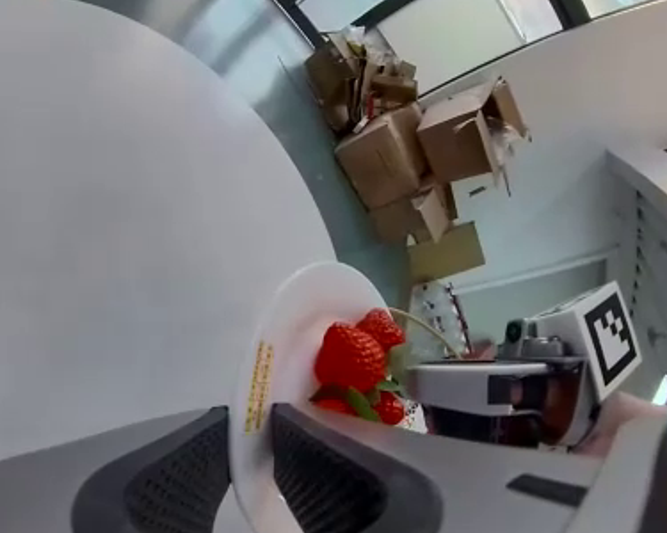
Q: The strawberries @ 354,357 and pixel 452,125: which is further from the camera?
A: pixel 452,125
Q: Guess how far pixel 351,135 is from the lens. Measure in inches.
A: about 81.5 inches
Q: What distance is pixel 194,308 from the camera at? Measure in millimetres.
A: about 137 millimetres
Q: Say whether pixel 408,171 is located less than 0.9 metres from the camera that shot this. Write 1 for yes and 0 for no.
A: 0
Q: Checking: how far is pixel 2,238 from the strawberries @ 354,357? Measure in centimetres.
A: about 18.3 centimetres
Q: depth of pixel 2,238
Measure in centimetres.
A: about 5.9 centimetres
